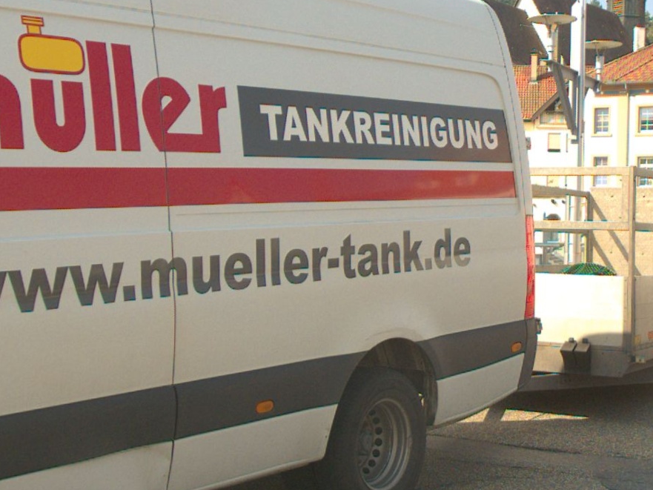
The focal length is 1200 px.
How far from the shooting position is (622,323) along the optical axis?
847 centimetres

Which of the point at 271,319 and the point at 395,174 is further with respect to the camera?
the point at 395,174

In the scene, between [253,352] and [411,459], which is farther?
[411,459]

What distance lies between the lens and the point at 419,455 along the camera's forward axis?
6062 mm

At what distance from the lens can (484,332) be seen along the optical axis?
638 cm

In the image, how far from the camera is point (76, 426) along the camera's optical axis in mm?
4336

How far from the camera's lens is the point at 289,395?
514 cm

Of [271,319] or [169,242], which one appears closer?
[169,242]

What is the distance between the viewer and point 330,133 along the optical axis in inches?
213

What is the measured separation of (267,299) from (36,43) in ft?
4.71

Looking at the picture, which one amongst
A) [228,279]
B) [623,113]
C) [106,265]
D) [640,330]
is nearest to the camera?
[106,265]

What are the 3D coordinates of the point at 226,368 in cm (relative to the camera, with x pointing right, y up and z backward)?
(-40, -47, -491)

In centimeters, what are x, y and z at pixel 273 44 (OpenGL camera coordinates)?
(-23, 83, -521)

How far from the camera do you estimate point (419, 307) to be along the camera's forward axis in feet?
19.4

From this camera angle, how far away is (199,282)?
4775mm

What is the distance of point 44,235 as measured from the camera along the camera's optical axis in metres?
4.26

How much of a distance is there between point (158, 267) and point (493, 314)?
7.96 feet

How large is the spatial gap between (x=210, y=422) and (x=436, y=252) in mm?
1620

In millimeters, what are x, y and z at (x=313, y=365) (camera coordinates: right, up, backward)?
(-58, -508, -5339)

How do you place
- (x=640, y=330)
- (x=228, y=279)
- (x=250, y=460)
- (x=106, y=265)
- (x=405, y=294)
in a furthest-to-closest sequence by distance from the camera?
(x=640, y=330)
(x=405, y=294)
(x=250, y=460)
(x=228, y=279)
(x=106, y=265)

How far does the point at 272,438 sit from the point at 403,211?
4.37 feet

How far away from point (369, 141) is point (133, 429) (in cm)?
188

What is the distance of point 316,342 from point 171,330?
84 cm
